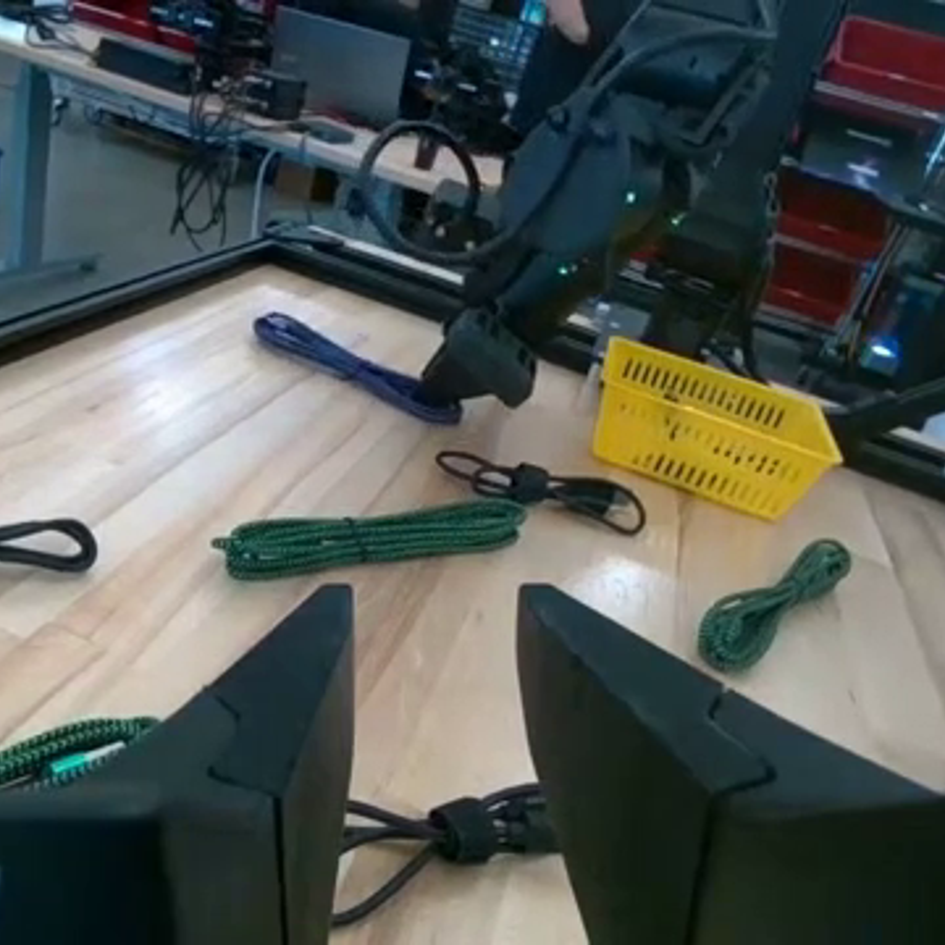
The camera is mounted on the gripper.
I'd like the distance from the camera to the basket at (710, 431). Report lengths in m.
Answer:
0.532 m.
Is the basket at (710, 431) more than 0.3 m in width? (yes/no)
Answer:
No.
